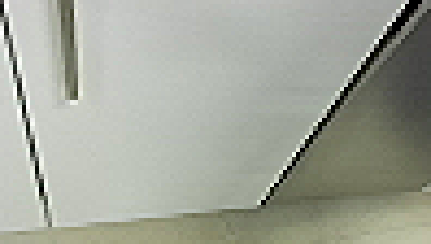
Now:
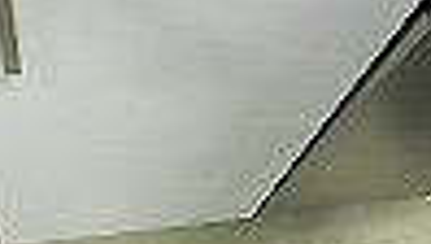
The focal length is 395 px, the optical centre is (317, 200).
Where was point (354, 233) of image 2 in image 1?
[356, 221]
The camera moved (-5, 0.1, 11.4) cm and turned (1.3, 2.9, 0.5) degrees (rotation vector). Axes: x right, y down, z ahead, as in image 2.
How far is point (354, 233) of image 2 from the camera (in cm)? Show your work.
Match in image 1: (356, 221)
Lens distortion: small
With the camera's turn undone = (356, 221) rotated by (-1.3, -2.9, -0.5) degrees = (336, 230)
Shift in x = 336 - 354 = -18 px
Pixels from centre = 336 - 317 = 19 px
Depth = (focal length * move right - pixels from centre * move ahead) / shift = (395 * (-5) - 19 * 11.4) / (-18) = (-1975 - 216.6) / (-18) = -2191.6 / (-18) = 121.8 cm
